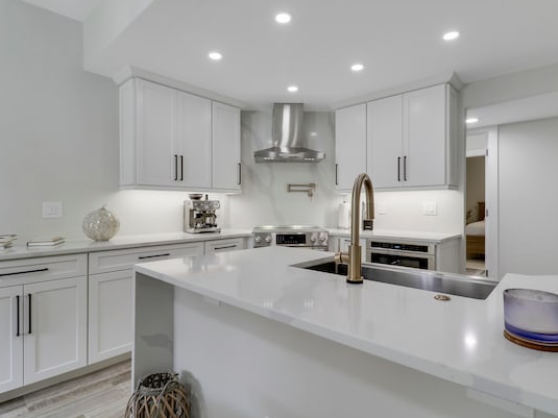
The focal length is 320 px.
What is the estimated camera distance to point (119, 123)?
3.05 m

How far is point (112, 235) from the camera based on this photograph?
8.56 ft

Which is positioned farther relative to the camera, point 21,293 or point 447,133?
point 447,133

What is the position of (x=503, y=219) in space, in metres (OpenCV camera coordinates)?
(3.18, 0.15, 4.50)

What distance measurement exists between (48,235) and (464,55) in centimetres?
374

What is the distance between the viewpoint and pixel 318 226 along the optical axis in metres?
3.88

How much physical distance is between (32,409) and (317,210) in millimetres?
3210

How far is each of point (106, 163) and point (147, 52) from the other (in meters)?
1.10

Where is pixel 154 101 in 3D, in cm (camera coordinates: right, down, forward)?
(-116, -100, 295)

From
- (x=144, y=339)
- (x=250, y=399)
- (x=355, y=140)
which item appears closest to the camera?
(x=250, y=399)

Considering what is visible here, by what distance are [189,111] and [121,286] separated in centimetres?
181

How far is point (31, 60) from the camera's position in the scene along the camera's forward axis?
8.37 ft

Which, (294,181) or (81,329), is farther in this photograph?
(294,181)

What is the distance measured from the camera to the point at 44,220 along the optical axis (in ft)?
8.56

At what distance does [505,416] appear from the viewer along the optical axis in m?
0.74

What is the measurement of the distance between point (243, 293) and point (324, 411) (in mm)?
494

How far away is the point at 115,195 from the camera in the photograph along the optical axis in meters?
3.03

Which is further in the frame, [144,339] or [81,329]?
[81,329]

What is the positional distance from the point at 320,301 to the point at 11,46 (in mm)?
3099

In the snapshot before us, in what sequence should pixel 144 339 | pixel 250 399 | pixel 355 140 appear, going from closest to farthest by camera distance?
pixel 250 399
pixel 144 339
pixel 355 140

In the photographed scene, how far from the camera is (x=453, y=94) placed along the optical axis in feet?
10.0

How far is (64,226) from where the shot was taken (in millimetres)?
2712

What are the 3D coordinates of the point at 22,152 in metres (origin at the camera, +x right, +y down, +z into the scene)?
(-2.04, -0.45, 2.50)
